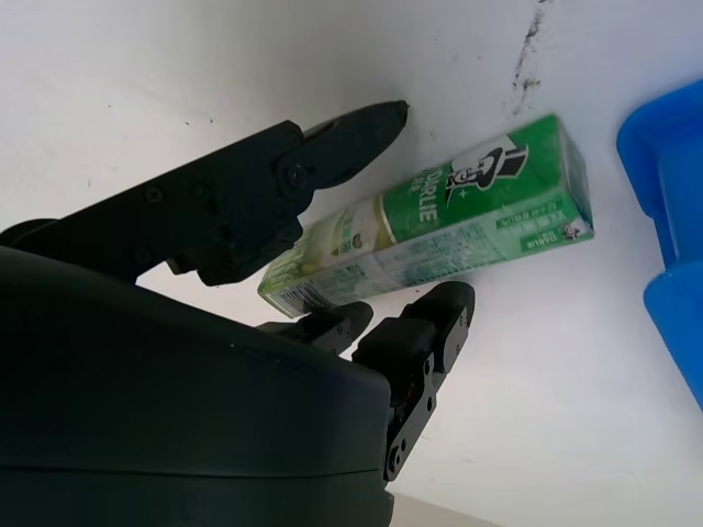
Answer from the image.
**Give the depth of the box located at (473, 220) relative to the camera. Tell me briefly. If it isn't there, say "NOT_FOUND".**
Maybe 13.1 cm.

